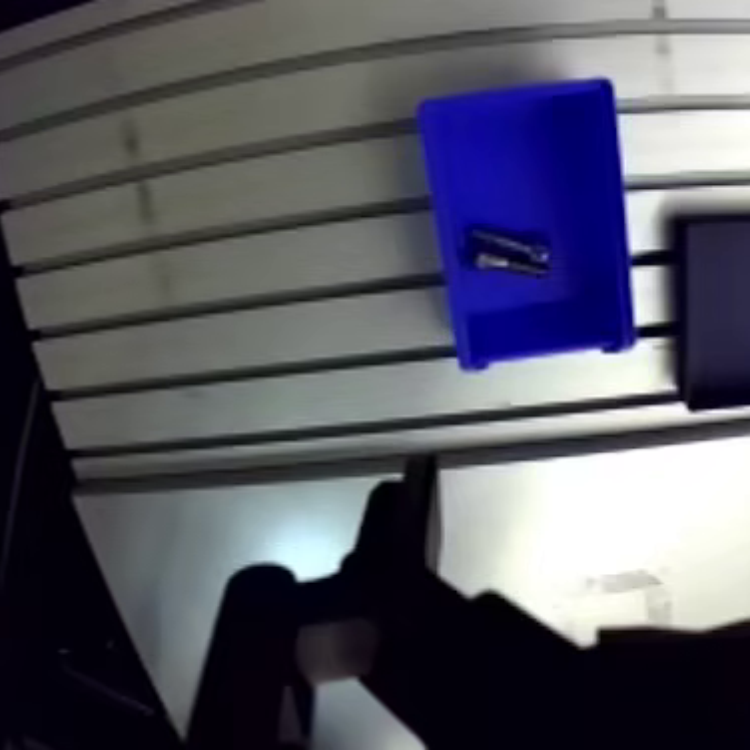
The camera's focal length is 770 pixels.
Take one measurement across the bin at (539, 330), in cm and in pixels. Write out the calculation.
Actual span ~ 10.3 cm
Opposite edges: (437, 236), (625, 211)
Span in the image = sqrt((625 - 437)**2 + (236 - 211)**2) = 190 px
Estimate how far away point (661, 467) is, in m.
0.532
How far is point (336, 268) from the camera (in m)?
0.487
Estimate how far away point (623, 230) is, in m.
0.409
